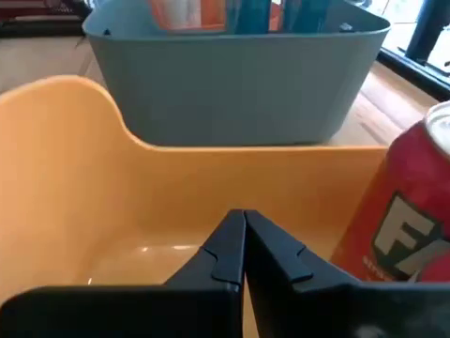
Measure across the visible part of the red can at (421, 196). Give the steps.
Physical span ≈ 5.5 cm
Edges: (421, 121), (421, 267)
Apparent span = 267 - 121 = 146 px
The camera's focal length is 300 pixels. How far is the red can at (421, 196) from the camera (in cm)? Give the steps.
Distance = focal length · physical span / apparent span = 300 · 5.5 / 146 = 11.3 cm
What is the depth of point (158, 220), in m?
0.21
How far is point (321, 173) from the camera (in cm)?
19.0
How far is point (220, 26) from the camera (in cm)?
42.0
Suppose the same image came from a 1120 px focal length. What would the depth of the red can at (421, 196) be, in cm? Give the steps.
Distance = focal length · physical span / apparent span = 1120 · 5.5 / 146 = 42.2 cm
